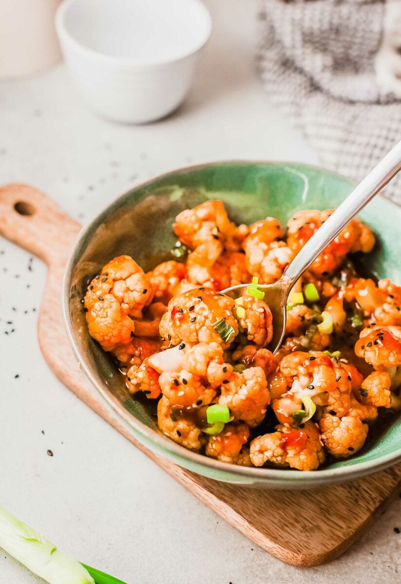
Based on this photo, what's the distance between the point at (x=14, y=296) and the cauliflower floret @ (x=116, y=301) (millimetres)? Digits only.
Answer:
113
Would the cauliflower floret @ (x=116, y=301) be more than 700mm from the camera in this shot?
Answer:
No
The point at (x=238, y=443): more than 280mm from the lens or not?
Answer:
Yes
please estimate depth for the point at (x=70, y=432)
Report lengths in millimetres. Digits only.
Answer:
477
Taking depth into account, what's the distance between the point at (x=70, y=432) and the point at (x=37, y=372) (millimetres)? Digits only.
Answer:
42
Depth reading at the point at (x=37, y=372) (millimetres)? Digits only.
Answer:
499
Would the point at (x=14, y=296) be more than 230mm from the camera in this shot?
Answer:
Yes
